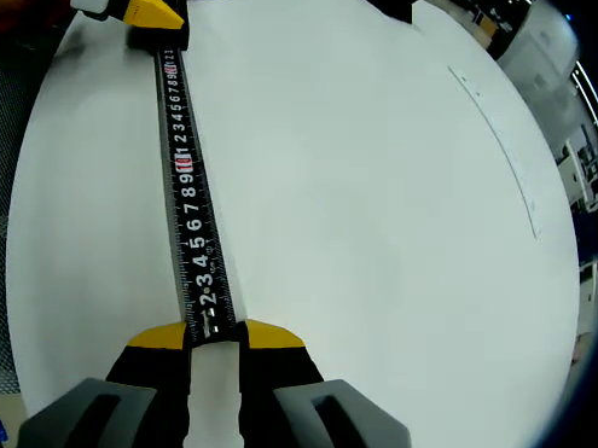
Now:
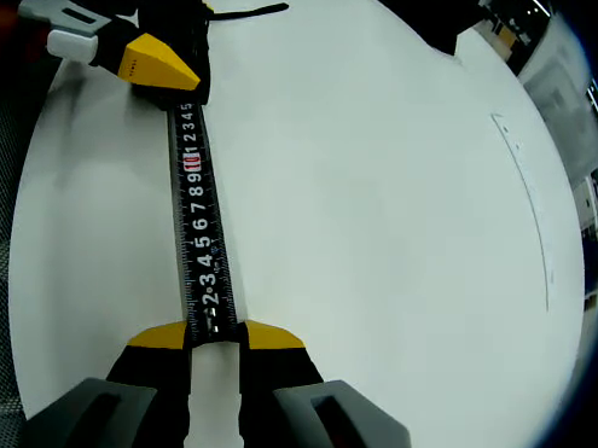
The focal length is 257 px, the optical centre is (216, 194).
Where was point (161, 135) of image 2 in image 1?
[152, 73]
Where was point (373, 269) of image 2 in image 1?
[335, 156]
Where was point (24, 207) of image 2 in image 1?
[31, 136]
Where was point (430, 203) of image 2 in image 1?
[382, 116]
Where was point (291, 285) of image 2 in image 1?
[262, 163]
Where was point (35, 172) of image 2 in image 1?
[43, 110]
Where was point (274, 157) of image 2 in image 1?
[242, 81]
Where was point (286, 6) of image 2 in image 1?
out of view
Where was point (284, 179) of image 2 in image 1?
[250, 93]
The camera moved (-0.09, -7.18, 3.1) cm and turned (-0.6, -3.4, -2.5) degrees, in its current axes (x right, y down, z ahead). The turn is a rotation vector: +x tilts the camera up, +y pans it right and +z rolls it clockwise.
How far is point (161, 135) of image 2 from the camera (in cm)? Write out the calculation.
In image 1: (152, 73)
Lens distortion: too large to triangulate
Depth by eye ≈ 17.9 cm
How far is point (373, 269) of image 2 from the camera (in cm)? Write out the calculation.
In image 1: (335, 156)
Lens distortion: too large to triangulate
Depth by eye ≈ 13.2 cm
